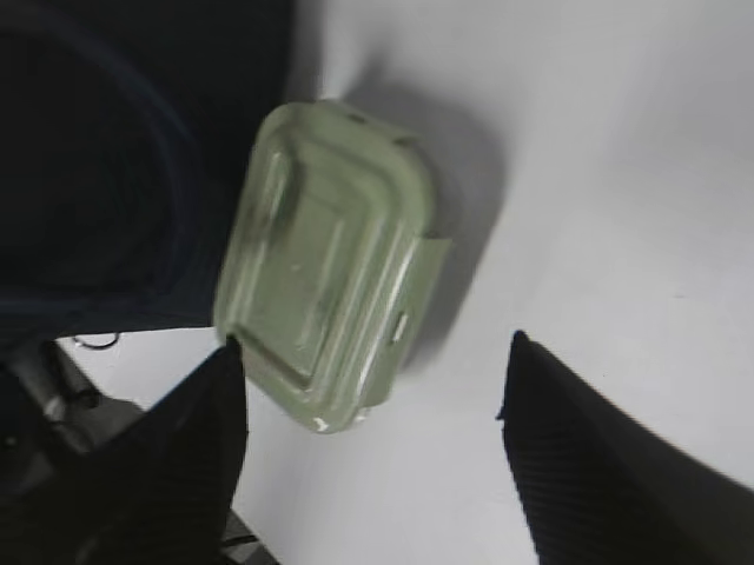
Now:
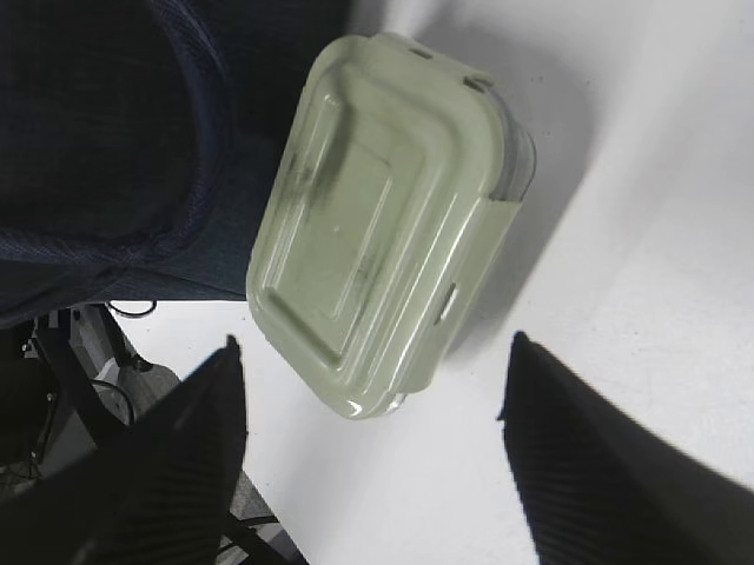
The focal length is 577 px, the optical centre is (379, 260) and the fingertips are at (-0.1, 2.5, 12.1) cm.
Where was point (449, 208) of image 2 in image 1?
[393, 247]
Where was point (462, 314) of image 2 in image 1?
[410, 336]
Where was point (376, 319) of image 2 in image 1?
[338, 344]
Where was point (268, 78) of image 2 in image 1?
[219, 136]
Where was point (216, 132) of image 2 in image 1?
[186, 192]
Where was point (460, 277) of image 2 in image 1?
[406, 305]
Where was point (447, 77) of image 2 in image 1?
[380, 138]
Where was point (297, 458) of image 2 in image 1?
[270, 475]
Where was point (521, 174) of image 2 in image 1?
[448, 214]
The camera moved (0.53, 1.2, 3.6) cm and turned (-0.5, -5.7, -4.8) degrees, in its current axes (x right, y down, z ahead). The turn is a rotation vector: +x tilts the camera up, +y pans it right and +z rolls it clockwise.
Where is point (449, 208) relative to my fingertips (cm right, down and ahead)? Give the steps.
In image 1: (393, 247)
Lens distortion: small
Without the rotation = (393, 247) rotated by (0.5, 5.7, 4.8) degrees = (452, 245)
Shift in y = 245 - 208 = 37 px
Pixels from centre = 245 - 260 = -15 px
Depth = (focal length × move down - pixels from centre × move ahead) / shift = (577 × 1.2 - (-15) × 3.6) / 37 = (692.4 - (-54)) / 37 = 746.4 / 37 = 20.2 cm
Right of the camera = (x - centre x) × depth / focal length = (449 - 379) × 20.2 / 577 = 2.5 cm
Down from the camera = (y - centre y) × depth / focal length = (208 - 260) × 20.2 / 577 = -1.8 cm
From the fingertips = (right, down, depth) - fingertips = (2.5, -1.8, 20.2) - (-0.1, 2.5, 12.1) = (2.6, -4.3, 8.1) cm
If I closed now, would that point be between the fingertips? no
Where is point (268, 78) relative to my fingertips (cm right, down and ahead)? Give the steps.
In image 1: (219, 136)
Lens distortion: small
Without the rotation = (219, 136) rotated by (0.5, 5.7, 4.8) degrees = (290, 123)
Shift in y = 123 - 78 = 45 px
Pixels from centre = 123 - 260 = -137 px
Depth = (focal length × move down - pixels from centre × move ahead) / shift = (577 × 1.2 - (-137) × 3.6) / 45 = (692.4 - (-493.2)) / 45 = 1185.6 / 45 = 26.3 cm
Right of the camera = (x - centre x) × depth / focal length = (268 - 379) × 26.3 / 577 = -5.1 cm
Down from the camera = (y - centre y) × depth / focal length = (78 - 260) × 26.3 / 577 = -8.3 cm
From the fingertips = (right, down, depth) - fingertips = (-5.1, -8.3, 26.3) - (-0.1, 2.5, 12.1) = (-5.0, -10.8, 14.2) cm
If I closed now, would that point be between the fingertips? no
